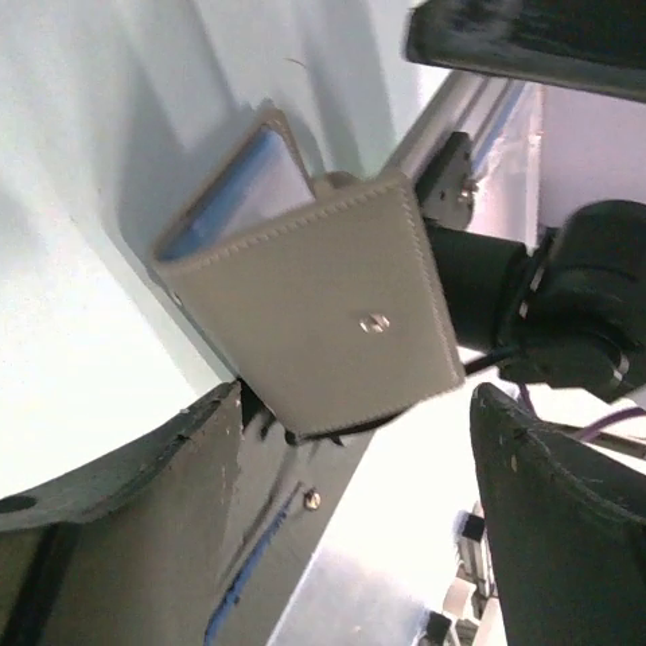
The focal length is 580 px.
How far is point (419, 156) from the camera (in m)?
0.326
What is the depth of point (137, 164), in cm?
16.2
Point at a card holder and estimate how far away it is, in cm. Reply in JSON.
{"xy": [308, 292], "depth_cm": 18.4}
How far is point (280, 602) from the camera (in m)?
0.297
